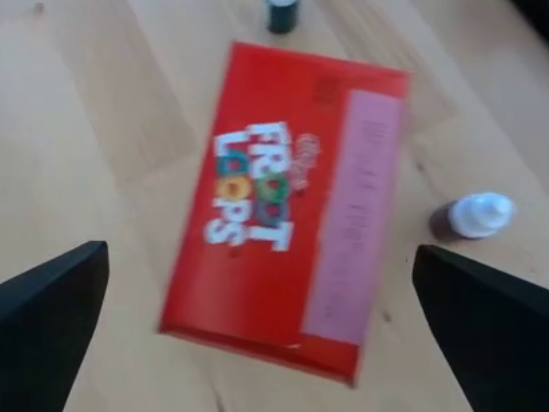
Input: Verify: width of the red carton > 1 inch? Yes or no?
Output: Yes
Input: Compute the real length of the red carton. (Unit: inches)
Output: 2.7
